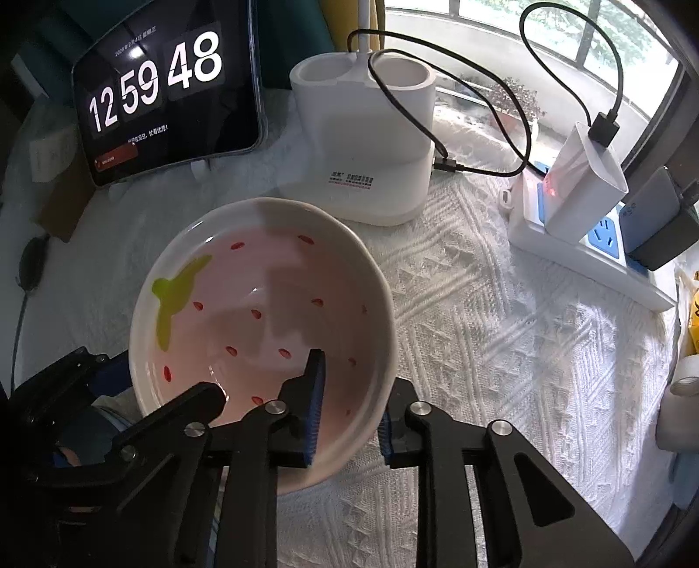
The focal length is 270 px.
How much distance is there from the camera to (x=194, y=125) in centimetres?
16.7

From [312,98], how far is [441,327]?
0.152m

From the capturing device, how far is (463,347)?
134mm

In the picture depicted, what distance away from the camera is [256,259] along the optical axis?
0.132 m

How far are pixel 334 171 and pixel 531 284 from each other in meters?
0.147

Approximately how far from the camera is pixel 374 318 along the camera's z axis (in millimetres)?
90

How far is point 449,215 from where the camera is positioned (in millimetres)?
160

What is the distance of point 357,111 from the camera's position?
12.9cm

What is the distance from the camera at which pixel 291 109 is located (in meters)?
0.207

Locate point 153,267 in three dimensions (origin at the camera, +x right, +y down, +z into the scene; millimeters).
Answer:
(-95, -9, 109)

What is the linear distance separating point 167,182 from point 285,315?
0.610 feet

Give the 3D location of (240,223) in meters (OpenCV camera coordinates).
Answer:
(-0.050, -0.029, 0.119)

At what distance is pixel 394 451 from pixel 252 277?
0.110m

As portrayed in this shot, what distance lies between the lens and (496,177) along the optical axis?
6.46 inches

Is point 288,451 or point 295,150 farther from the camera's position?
point 295,150

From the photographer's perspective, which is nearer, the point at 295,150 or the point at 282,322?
the point at 282,322

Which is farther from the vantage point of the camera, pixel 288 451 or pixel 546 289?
pixel 546 289

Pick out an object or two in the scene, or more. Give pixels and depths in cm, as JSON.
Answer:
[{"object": "strawberry bowl", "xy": [262, 315], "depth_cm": 14.5}, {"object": "white tabletop", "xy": [503, 350], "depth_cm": 13.0}]
